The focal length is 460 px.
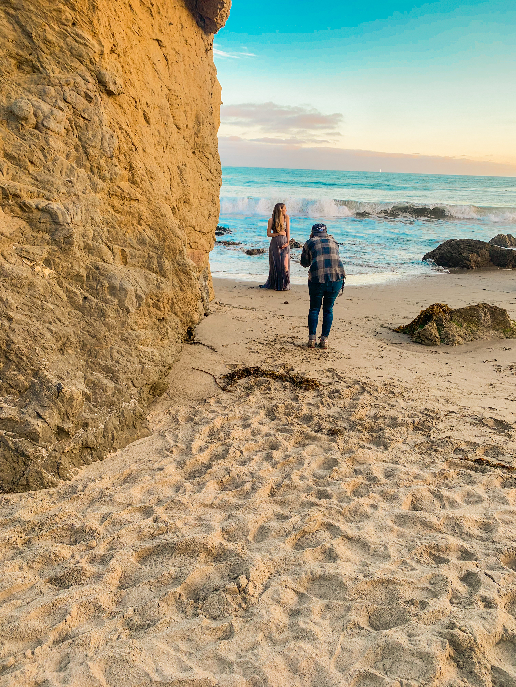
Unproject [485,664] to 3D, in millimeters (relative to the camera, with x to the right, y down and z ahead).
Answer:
(923, 1306, 1878)

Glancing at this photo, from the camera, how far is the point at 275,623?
2133mm

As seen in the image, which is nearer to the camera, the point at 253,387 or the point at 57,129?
the point at 57,129

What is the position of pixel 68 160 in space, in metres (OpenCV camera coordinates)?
(-1.50, -1.46, 3.67)

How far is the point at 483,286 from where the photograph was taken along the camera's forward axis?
10.9m

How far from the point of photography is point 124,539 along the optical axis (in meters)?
2.71

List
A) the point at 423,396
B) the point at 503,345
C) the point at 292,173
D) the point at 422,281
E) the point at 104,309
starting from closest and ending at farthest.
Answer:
1. the point at 104,309
2. the point at 423,396
3. the point at 503,345
4. the point at 422,281
5. the point at 292,173

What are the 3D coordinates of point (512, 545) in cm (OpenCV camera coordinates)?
(144, 114, 261)

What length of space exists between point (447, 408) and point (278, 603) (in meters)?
2.99

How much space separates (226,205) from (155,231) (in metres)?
27.5

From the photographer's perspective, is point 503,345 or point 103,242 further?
point 503,345

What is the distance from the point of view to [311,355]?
19.6ft

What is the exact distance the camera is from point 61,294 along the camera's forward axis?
3.58 m

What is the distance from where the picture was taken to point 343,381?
5.15 metres

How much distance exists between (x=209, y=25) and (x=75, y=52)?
3.34 meters

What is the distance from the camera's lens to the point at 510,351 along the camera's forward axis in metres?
6.33

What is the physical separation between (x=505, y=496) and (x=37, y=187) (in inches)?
158

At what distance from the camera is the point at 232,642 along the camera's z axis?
203cm

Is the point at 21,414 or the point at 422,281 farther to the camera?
the point at 422,281

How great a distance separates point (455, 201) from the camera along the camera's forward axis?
3897 cm

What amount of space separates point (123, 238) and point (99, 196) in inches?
15.8

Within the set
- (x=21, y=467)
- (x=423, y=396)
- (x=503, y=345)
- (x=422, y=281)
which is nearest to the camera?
(x=21, y=467)

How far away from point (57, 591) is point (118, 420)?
1.61m
